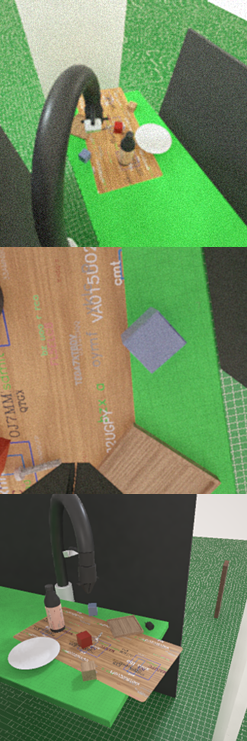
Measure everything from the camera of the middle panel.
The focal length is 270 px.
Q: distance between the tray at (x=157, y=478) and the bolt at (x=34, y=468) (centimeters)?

13.9 cm

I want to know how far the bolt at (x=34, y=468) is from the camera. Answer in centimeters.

29.8 cm

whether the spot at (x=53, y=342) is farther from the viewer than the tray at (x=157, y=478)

No

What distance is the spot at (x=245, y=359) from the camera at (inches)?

32.2 in

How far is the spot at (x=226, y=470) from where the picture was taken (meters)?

0.320 m

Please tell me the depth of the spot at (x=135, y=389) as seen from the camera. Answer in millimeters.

286 mm

